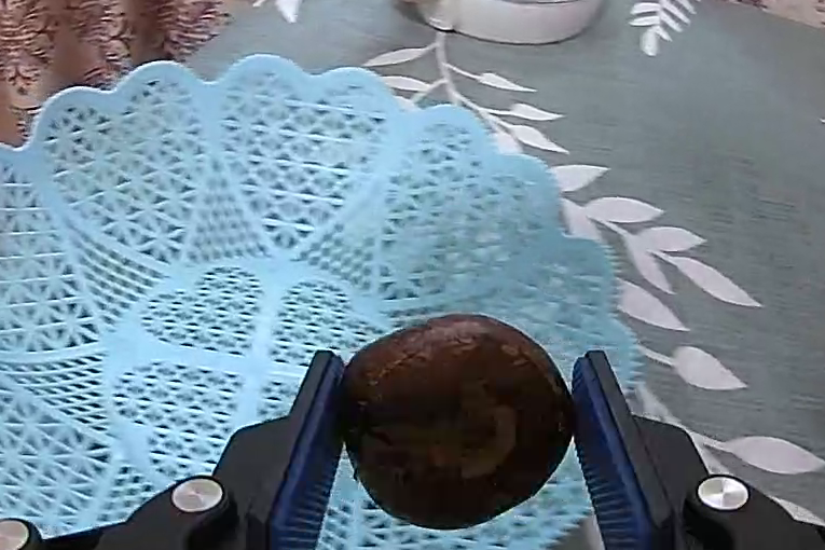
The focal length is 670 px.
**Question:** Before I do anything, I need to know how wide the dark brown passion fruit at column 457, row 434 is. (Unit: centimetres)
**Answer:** Approximately 3.9 cm.

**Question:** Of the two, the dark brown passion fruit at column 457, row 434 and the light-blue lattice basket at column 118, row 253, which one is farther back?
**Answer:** The light-blue lattice basket.

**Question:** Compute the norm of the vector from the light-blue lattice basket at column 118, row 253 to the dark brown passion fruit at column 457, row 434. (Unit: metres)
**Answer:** Approximately 0.169 m.

